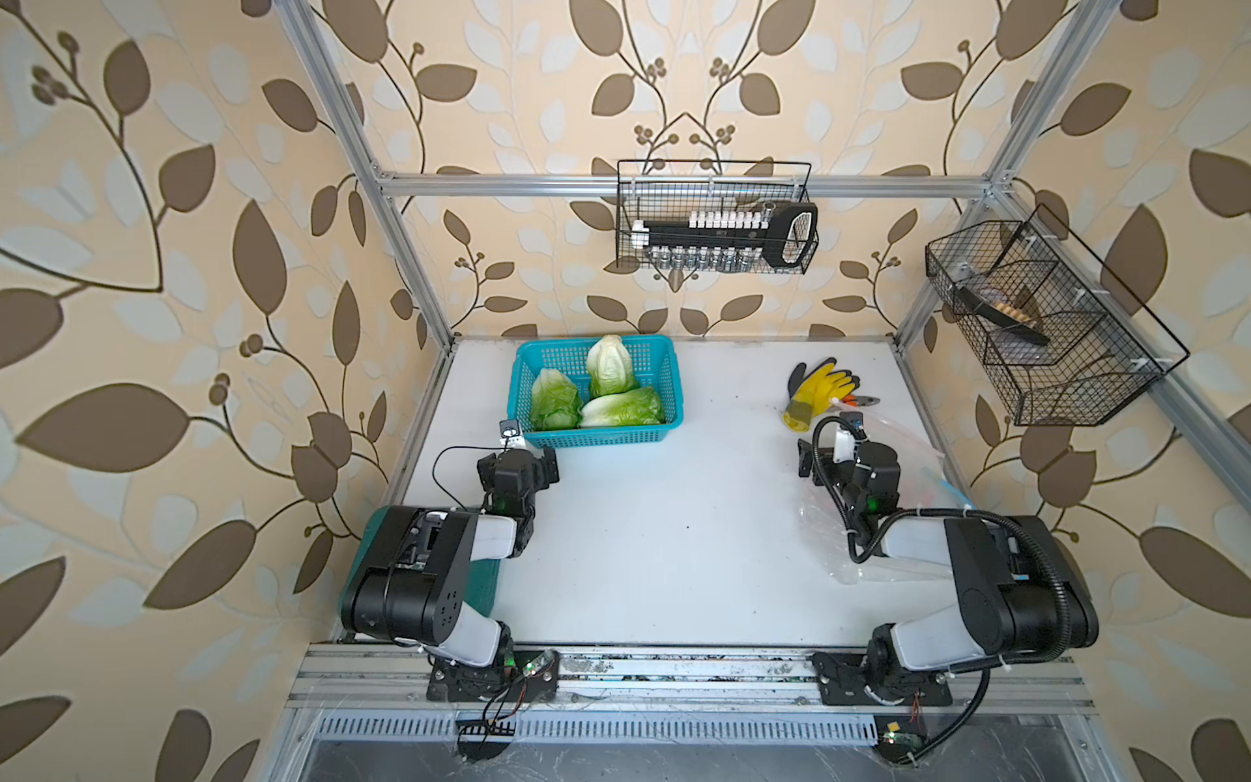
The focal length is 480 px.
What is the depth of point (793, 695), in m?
0.74
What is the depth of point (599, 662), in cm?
77.2
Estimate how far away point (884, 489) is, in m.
0.72
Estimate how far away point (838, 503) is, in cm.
72.9
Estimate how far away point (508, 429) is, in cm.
82.4
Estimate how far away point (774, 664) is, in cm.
76.7
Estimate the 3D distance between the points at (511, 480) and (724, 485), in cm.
42.6
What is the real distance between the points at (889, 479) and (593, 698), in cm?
55.9
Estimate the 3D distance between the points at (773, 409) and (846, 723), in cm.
58.7
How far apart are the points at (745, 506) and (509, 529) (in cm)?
46.0
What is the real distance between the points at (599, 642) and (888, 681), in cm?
43.8
